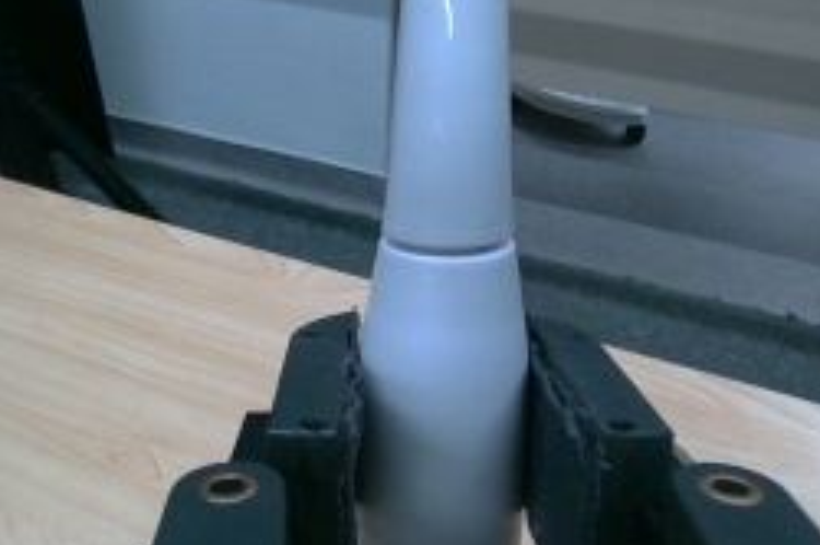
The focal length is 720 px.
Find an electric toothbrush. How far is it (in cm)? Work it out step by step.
Position in the image: (441, 428)
Edge pixels: (362, 327), (523, 329)
Span in pixels = √((523 - 362)² + (329 - 327)²) = 161 px
Physical span ≈ 2.0 cm
Distance = focal length · physical span / span in pixels = 720 · 2.0 / 161 = 8.9 cm
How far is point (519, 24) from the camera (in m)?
1.232
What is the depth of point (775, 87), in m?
1.138
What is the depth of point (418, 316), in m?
0.085
